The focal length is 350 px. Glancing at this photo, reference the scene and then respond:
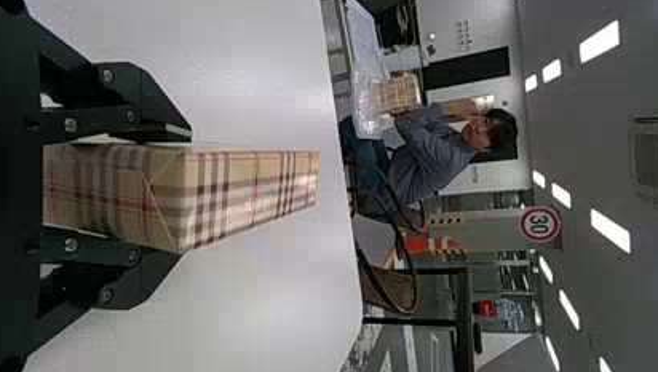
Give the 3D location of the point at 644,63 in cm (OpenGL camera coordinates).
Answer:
(307.7, 120.1, -332.3)

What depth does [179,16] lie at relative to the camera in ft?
0.864

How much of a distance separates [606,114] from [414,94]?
174.25 inches

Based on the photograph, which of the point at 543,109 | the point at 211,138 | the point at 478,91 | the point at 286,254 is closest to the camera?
the point at 211,138

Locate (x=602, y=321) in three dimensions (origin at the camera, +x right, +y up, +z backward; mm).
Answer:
(4023, -1999, -5024)

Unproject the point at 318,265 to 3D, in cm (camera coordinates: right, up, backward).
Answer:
(-1.3, -10.2, -44.6)

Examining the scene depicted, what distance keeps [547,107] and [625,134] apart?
3232 millimetres

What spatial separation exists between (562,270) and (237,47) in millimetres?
8163

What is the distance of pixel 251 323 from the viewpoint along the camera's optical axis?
30.3 centimetres

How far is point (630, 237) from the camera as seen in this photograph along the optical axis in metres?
3.934

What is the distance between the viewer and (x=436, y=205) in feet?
31.784

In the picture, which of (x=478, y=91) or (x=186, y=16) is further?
(x=478, y=91)

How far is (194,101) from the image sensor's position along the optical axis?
10.58 inches

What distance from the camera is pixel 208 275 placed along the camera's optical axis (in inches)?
10.32

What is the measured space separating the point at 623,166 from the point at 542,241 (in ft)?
4.029

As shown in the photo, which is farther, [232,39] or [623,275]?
[623,275]

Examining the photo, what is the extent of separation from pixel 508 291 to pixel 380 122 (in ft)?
31.908

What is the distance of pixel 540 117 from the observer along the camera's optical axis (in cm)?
736.7

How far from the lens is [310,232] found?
439 mm

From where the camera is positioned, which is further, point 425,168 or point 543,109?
point 543,109

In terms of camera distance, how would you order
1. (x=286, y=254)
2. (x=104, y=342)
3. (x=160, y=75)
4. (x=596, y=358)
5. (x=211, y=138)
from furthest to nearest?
1. (x=596, y=358)
2. (x=286, y=254)
3. (x=211, y=138)
4. (x=160, y=75)
5. (x=104, y=342)

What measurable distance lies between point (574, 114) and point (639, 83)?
2.008 m

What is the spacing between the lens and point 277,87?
39.7 centimetres
